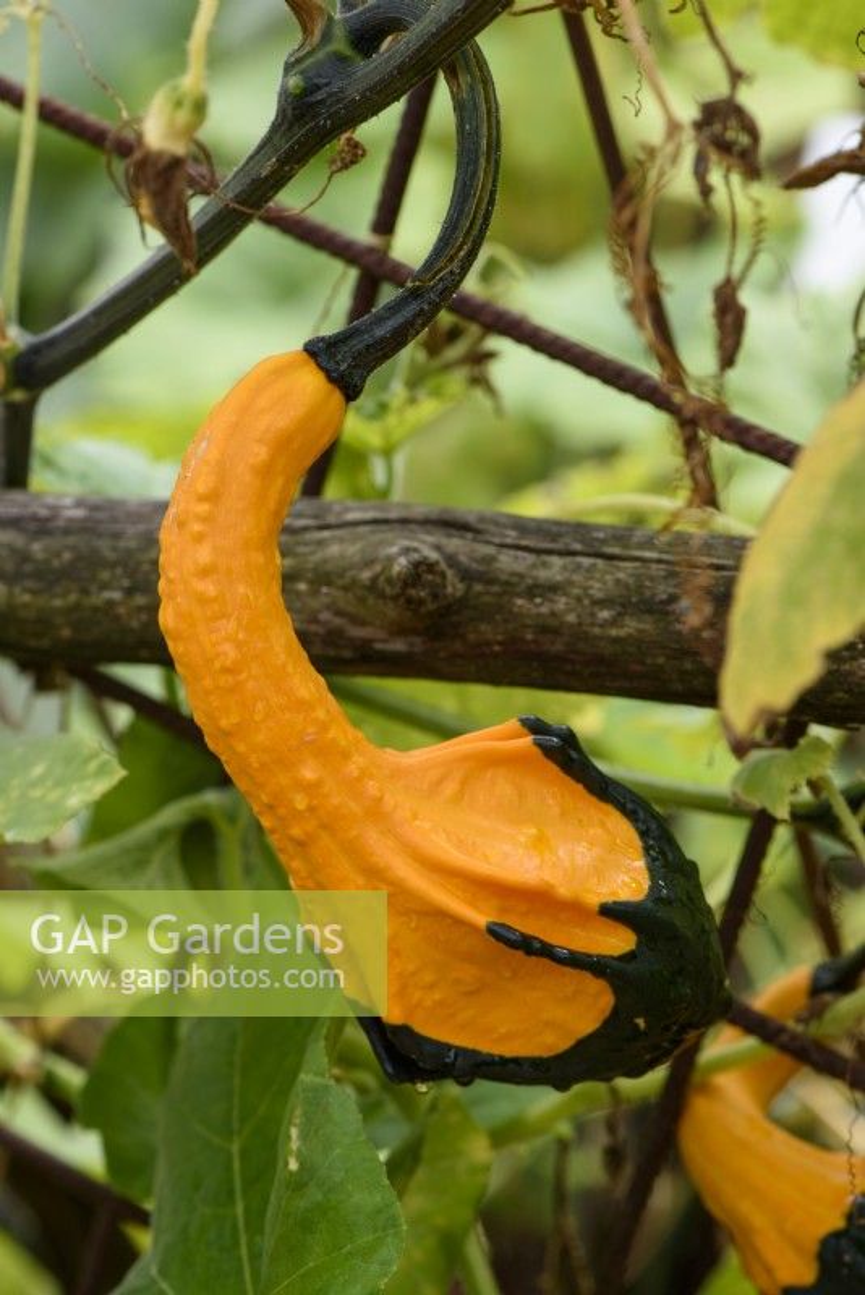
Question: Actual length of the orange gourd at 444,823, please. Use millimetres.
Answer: Somewhere around 180 millimetres.

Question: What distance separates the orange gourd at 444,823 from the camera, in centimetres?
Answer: About 59.9 centimetres from the camera.

